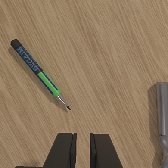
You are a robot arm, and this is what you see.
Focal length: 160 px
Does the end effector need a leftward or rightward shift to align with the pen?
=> left
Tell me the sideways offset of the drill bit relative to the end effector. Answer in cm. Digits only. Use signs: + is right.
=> +8.7
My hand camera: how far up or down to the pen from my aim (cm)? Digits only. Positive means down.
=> -6.1
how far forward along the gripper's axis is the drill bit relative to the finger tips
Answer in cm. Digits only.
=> 3.9
